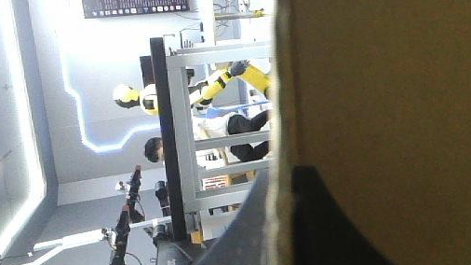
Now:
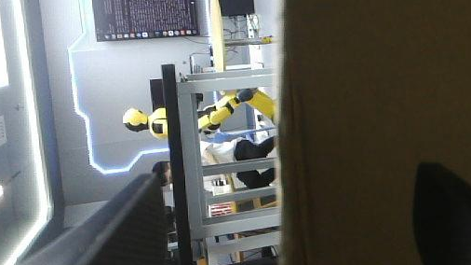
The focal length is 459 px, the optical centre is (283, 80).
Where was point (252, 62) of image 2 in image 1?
[243, 37]
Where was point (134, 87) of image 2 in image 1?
[124, 64]
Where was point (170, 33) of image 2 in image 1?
[159, 8]
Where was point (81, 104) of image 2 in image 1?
[71, 83]
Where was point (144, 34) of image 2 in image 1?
[133, 11]
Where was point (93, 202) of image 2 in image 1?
[86, 179]
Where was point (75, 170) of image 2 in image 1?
[68, 148]
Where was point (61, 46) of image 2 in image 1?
[48, 23]
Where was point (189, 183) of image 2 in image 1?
[181, 156]
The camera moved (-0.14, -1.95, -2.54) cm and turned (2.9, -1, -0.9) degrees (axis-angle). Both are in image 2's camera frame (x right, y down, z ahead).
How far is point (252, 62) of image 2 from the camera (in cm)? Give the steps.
Same point in image 1: (243, 37)
Lens distortion: small
Without the rotation = (243, 37) rotated by (-2.9, 1, 0.9) degrees = (252, 60)
Disparity in y = 60 − 62 = -2 px, too small to triangulate
Estimated depth ≈ 470.7 cm
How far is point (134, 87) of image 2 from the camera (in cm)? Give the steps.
Same point in image 1: (124, 64)
Lens distortion: small
Without the rotation = (124, 64) rotated by (-2.9, 1, 0.9) degrees = (133, 85)
Disparity in y = 85 − 87 = -2 px, too small to triangulate
Estimated depth ≈ 535.0 cm
